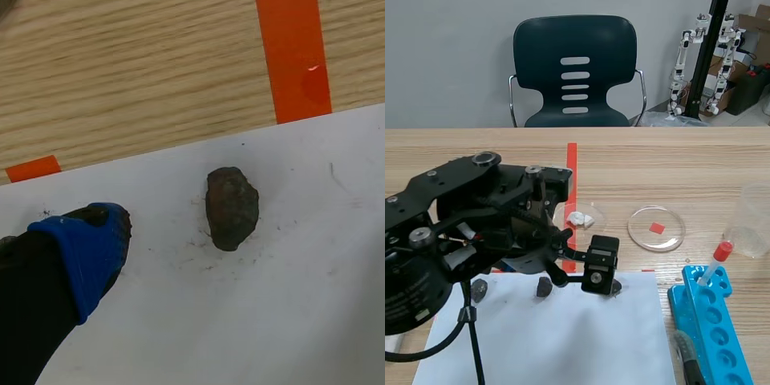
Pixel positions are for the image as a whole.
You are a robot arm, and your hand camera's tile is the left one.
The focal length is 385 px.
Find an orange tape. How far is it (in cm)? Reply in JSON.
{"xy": [291, 44], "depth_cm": 13.0}
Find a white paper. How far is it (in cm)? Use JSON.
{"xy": [316, 366], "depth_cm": 17.6}
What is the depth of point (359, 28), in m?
0.13
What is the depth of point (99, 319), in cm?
16.3
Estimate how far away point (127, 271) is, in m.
0.16
